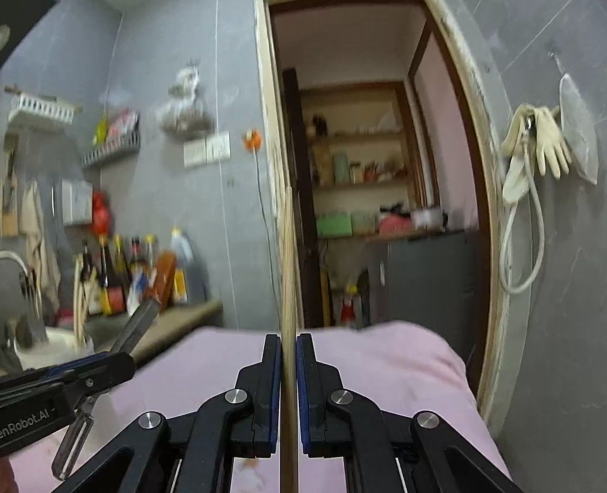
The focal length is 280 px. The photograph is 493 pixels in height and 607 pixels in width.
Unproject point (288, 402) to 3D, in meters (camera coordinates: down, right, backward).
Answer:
(0.063, -0.005, -0.100)

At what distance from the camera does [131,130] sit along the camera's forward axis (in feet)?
2.734

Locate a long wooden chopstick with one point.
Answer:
(287, 257)

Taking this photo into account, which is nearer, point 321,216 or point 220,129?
point 220,129

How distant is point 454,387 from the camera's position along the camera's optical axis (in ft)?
0.870

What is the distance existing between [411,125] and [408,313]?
57.22 inches

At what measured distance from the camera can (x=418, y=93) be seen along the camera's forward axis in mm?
1693

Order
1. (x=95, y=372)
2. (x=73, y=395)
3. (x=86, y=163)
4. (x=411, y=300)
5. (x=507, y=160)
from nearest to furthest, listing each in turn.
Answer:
1. (x=73, y=395)
2. (x=95, y=372)
3. (x=507, y=160)
4. (x=86, y=163)
5. (x=411, y=300)

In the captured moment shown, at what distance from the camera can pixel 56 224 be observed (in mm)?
696

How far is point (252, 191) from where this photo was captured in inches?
33.15

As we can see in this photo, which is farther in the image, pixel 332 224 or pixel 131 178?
pixel 332 224

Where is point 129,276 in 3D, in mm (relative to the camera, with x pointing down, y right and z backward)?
(93, -597, -822)

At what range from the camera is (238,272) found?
86.1 centimetres

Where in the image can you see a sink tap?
(3, 255)

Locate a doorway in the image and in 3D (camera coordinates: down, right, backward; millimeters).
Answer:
[369, 193], at (-413, 510, -2087)

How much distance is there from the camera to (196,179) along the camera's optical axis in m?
0.861

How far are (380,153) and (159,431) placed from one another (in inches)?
88.59

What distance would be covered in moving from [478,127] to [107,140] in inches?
51.40

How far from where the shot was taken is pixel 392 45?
1663 mm

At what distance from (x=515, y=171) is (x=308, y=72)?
185.1cm
